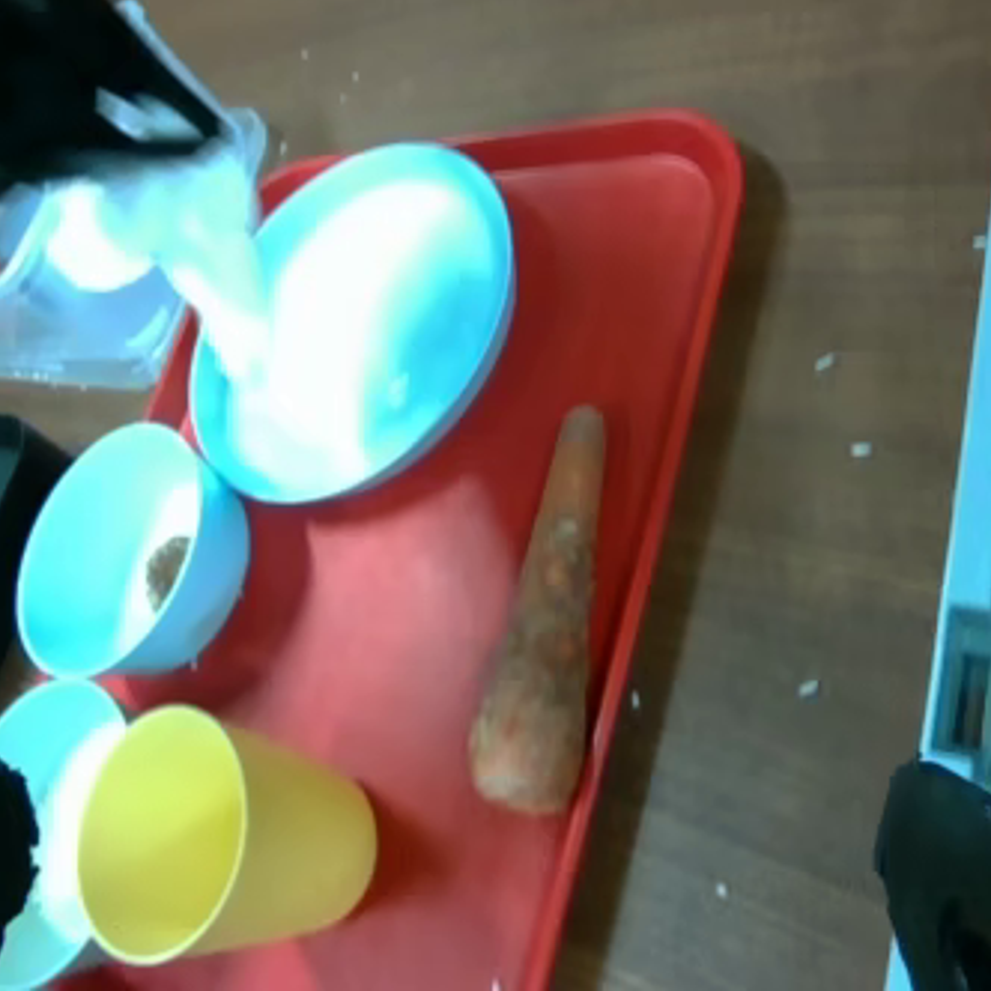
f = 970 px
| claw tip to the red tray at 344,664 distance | 30 centimetres |
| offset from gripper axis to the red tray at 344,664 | left: 4 centimetres, down: 17 centimetres |
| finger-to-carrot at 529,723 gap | 21 centimetres |
